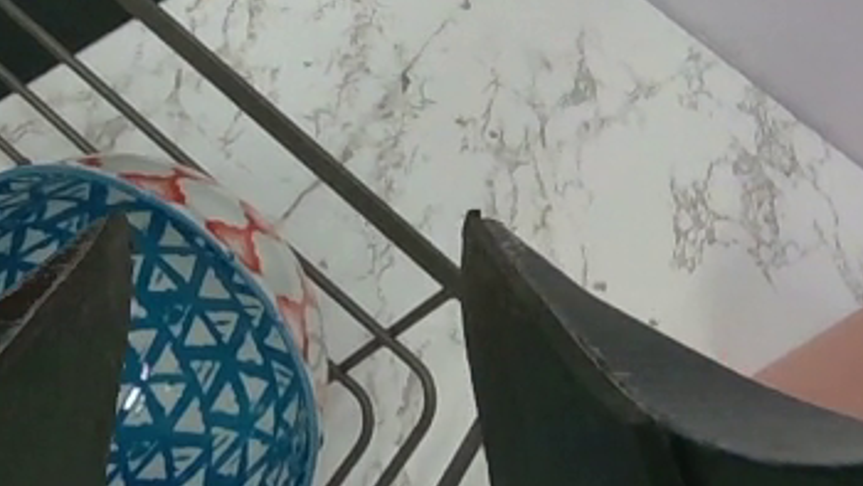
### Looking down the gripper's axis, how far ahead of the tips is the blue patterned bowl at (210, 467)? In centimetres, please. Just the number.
2.2

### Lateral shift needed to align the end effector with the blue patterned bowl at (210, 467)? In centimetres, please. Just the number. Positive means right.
-2.6

